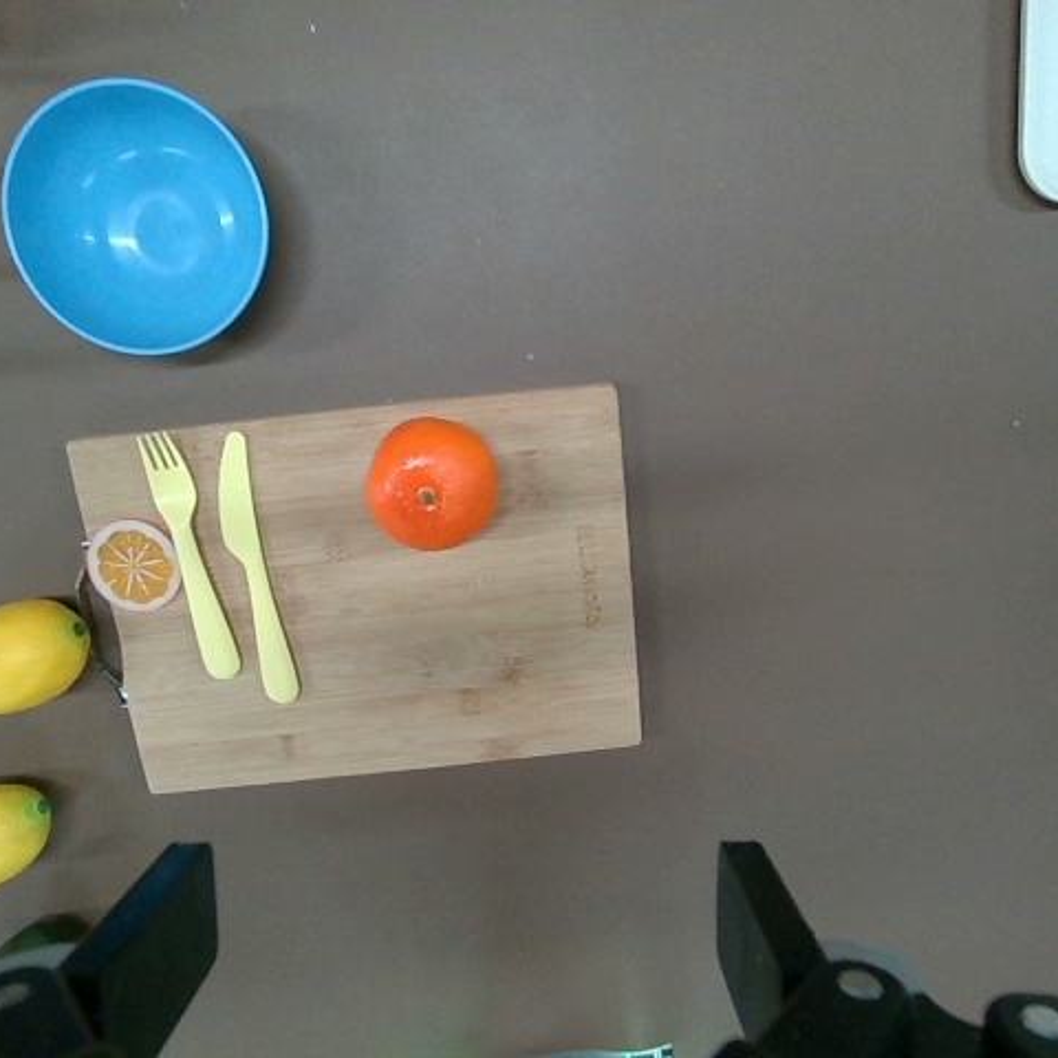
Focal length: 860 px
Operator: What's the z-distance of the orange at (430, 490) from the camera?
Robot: approximately 0.459 m
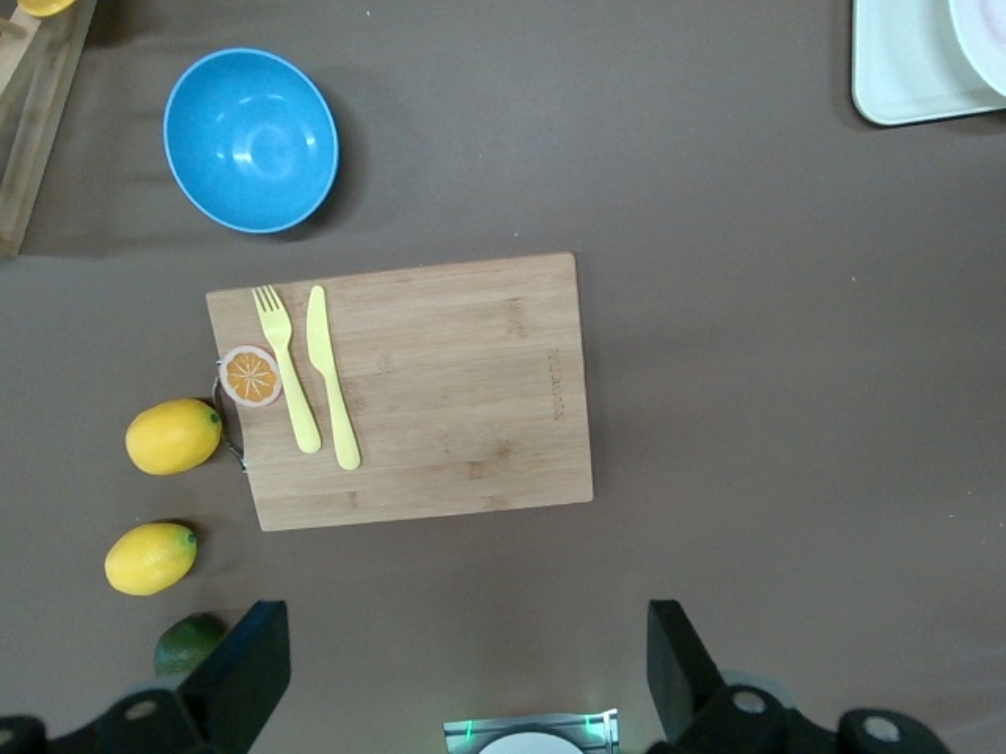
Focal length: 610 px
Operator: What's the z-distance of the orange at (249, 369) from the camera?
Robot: approximately 0.552 m
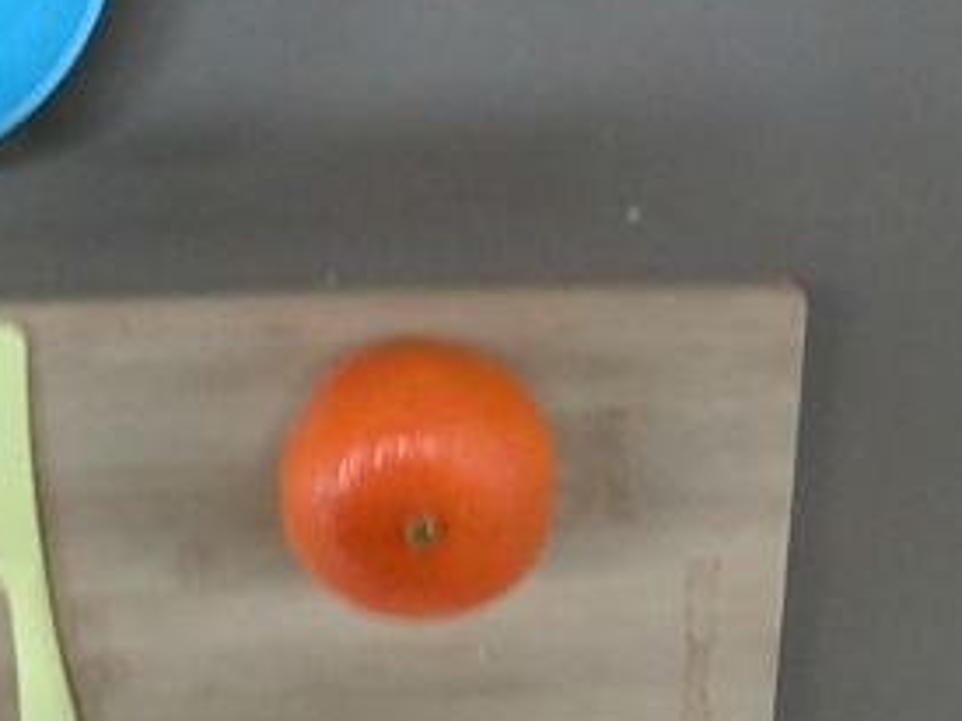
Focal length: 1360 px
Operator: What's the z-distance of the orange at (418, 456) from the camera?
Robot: approximately 0.341 m
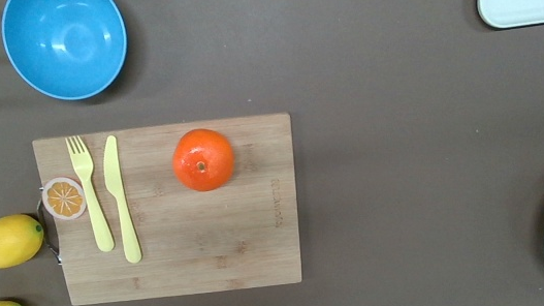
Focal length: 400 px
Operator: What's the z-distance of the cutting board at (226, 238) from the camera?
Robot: approximately 0.545 m
